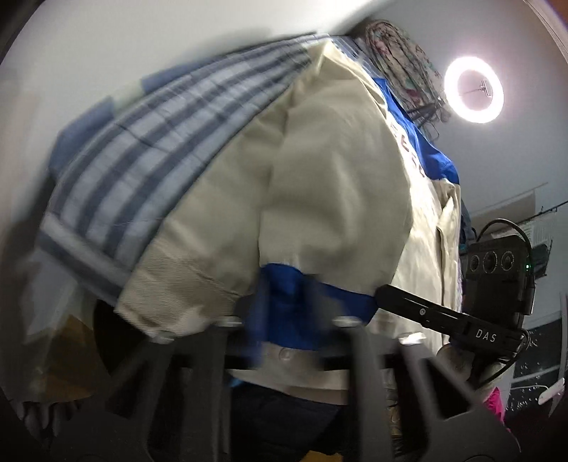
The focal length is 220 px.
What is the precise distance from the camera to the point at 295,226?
0.144m

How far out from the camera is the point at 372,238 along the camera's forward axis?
14.7cm

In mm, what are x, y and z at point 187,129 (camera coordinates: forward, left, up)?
(129, 66, 65)

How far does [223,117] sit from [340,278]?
145mm

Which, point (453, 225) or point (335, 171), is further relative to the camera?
point (453, 225)

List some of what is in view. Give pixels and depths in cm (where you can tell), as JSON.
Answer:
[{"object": "large cream garment", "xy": [320, 171], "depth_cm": 14.6}, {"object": "glowing ring light", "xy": [474, 90]}, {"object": "blue-and-grey striped cloth", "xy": [142, 149], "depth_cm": 10.6}]

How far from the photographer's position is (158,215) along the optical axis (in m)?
0.107

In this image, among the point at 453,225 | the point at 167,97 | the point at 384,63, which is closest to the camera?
the point at 167,97

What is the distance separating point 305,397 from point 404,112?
74.8cm

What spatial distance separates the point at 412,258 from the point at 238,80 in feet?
1.071

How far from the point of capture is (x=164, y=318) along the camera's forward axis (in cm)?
9.1

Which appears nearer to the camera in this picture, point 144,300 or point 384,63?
point 144,300

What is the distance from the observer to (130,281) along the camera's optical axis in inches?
3.33

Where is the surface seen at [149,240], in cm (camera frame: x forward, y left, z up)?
(10.1, 7.3, -0.8)

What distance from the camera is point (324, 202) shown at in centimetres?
14.5

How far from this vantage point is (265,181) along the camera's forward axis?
0.158 m

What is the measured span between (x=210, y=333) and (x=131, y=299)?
49mm

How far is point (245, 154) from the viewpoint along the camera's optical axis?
0.155 metres
